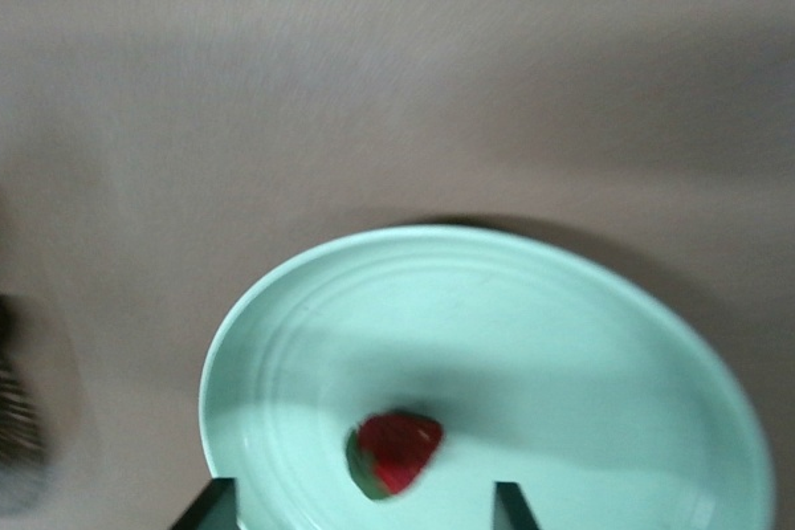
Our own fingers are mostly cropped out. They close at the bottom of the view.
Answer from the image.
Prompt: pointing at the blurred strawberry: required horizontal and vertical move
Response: Right: 0.4 inches / up: 0.5 inches.

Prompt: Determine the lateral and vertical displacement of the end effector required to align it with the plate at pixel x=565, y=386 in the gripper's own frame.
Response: Right: 2.7 inches / up: 1.5 inches.

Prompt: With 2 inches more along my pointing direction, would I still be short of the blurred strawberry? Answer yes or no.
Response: No.

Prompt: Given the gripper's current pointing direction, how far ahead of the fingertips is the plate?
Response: 0.7 inches.

